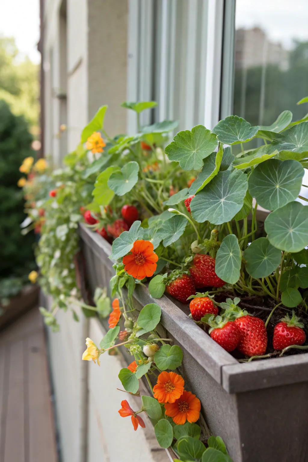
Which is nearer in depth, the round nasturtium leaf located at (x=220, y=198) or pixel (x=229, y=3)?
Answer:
round nasturtium leaf located at (x=220, y=198)
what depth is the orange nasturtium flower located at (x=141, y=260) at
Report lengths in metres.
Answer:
0.618
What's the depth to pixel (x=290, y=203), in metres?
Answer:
0.523
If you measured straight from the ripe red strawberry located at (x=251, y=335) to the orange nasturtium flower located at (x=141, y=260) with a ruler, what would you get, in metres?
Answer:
0.143
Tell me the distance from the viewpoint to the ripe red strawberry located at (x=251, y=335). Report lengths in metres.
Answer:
0.538
